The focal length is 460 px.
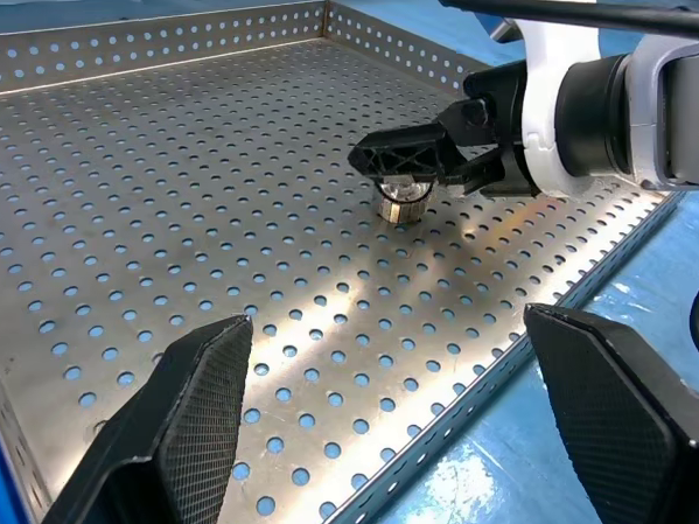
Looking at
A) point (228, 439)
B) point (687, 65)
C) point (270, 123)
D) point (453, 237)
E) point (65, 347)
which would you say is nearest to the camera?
point (228, 439)

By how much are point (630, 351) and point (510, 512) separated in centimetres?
13.6

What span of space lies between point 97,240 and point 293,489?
0.17 m

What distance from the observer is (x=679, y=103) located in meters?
0.16

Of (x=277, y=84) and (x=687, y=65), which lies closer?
(x=687, y=65)

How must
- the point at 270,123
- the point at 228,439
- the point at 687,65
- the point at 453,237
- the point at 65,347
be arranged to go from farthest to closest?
the point at 270,123
the point at 453,237
the point at 65,347
the point at 687,65
the point at 228,439

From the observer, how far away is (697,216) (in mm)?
356

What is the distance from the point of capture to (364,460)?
173 mm

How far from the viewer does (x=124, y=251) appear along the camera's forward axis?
0.776 feet

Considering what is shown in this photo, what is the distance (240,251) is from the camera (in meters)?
0.25

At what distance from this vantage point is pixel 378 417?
187 millimetres

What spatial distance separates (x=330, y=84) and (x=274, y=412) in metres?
0.33

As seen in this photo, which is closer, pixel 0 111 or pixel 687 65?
pixel 687 65

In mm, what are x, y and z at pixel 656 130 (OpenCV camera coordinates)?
(112, -48, 167)

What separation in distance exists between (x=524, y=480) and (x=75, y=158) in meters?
0.31

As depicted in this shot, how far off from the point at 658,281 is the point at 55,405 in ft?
1.10

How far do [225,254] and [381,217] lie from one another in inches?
3.80

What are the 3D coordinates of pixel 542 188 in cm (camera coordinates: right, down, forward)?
(9.2, -3.5, 22.0)

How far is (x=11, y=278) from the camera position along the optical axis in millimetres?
213

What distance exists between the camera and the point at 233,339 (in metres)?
0.10

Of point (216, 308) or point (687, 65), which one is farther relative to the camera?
point (216, 308)

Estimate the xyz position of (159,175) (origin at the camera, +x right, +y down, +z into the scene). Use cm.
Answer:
(-12.0, -5.4, 28.7)

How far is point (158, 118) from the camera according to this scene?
0.34m
